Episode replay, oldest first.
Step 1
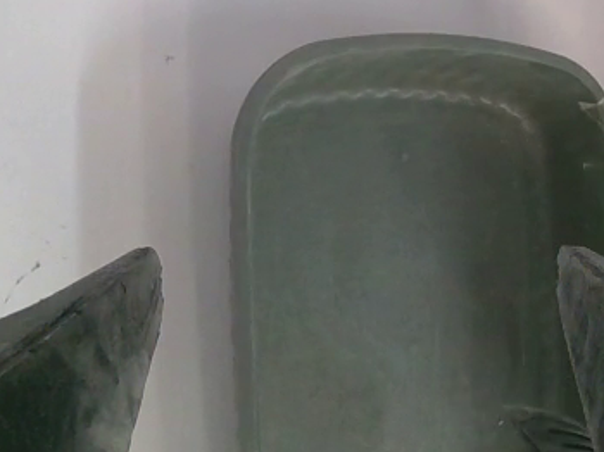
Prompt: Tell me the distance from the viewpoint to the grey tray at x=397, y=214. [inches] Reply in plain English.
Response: Somewhere near 16.3 inches.

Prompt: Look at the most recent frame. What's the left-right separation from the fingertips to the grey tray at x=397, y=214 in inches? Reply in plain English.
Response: I'd say 0.9 inches right.

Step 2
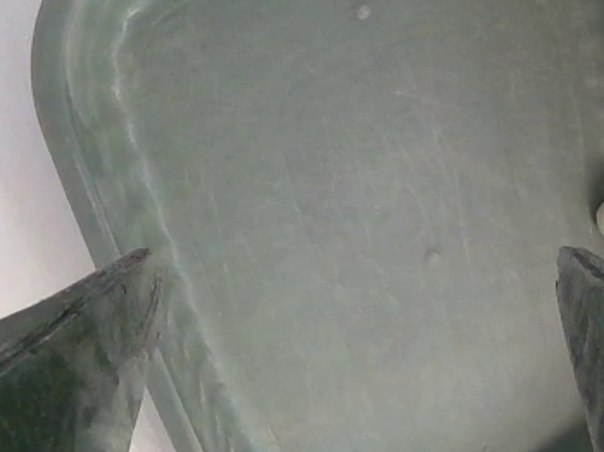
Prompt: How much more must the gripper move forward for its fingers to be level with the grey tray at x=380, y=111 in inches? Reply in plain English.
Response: I'd say 5.1 inches.

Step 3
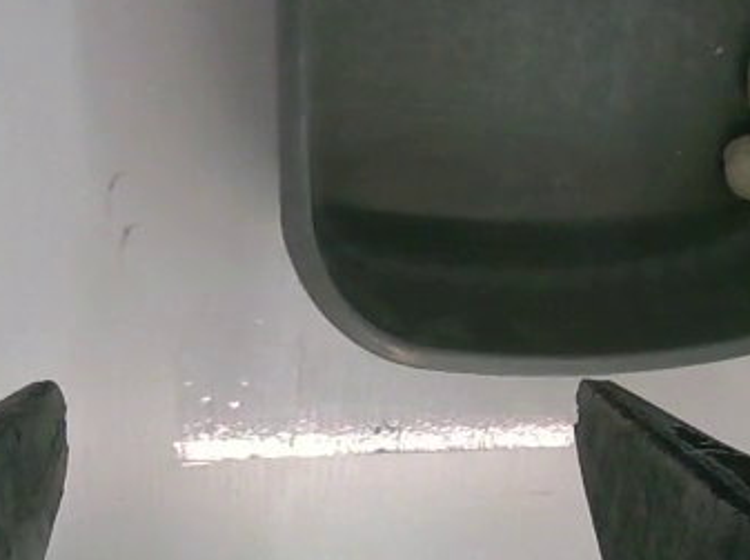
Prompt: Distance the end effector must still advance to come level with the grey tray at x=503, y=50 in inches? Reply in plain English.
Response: 8.0 inches along the approach axis.

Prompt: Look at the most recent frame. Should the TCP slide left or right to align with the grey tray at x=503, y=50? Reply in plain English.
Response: My answer: right.

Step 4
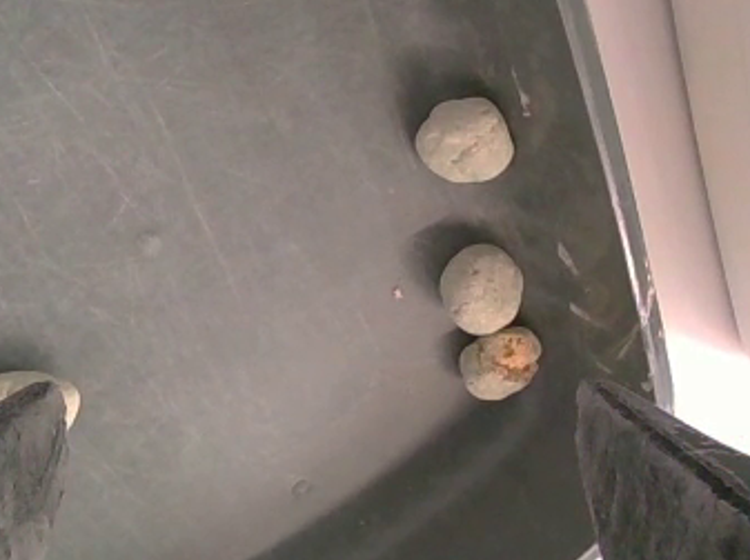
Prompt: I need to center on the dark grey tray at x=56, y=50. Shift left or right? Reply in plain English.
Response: Left, judging by the image.

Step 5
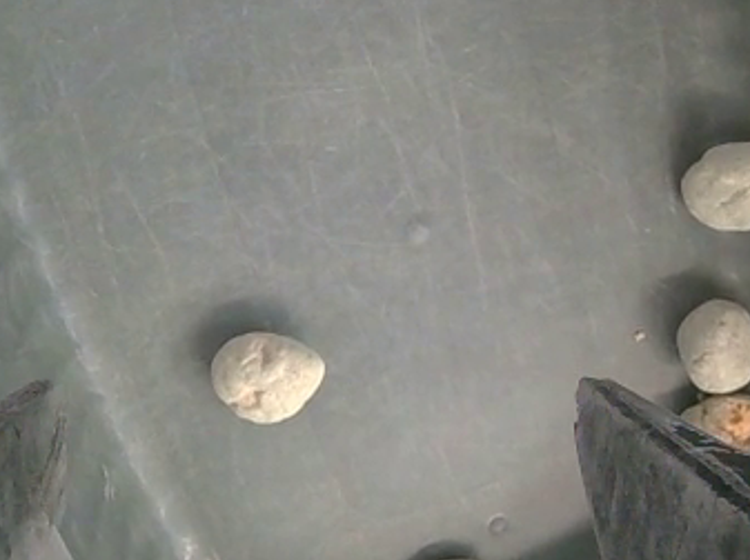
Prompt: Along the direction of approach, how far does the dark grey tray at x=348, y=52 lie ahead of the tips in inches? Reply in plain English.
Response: About 5.3 inches along the axis.

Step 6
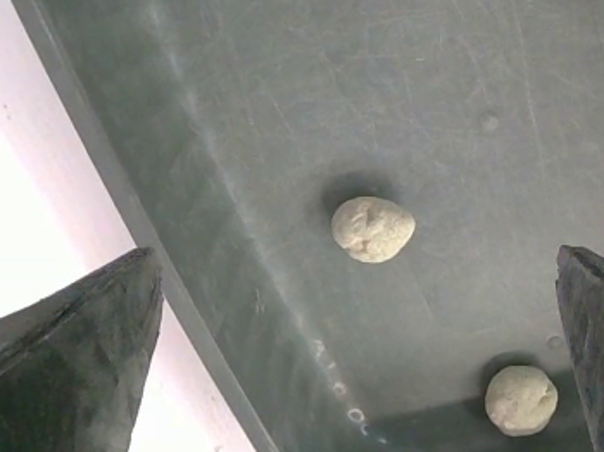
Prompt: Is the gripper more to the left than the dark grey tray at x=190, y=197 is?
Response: no

